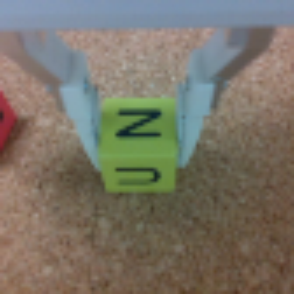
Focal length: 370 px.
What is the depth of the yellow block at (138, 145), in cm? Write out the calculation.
Physical size ≈ 4.5 cm
Edges: (138, 99), (138, 190)
Size in the image = 190 − 99 = 91 px
Depth = focal length × physical size ÷ size in the image = 370 × 4.5 ÷ 91 = 18.3 cm
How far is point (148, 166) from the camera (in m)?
0.171
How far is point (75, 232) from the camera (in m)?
0.178
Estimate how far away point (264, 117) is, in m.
0.207
